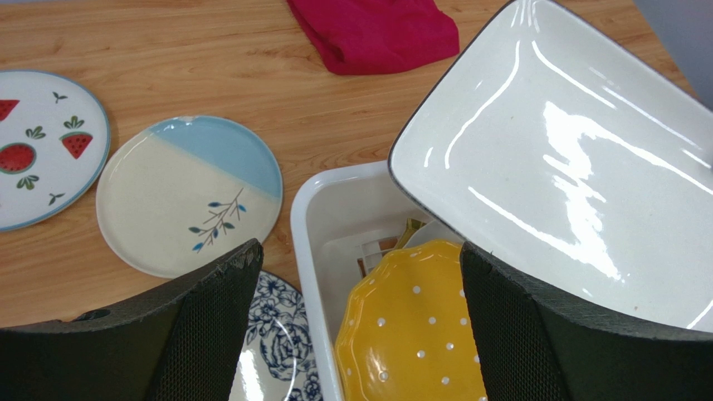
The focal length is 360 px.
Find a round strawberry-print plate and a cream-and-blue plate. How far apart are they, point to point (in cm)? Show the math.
Round strawberry-print plate: pixel (34, 146), depth ≈ 42.1 cm
Cream-and-blue plate: pixel (188, 205), depth ≈ 42.8 cm
Gap across the image ≈ 19.3 cm
Depth gap = 42.8 − 42.1 = 0.7 cm
Distance = √(gap across the image² + depth gap²) = √(19.3² + 0.7²) = 19.3 cm
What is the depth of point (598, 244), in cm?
23.4
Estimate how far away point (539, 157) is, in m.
0.238
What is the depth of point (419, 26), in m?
0.551
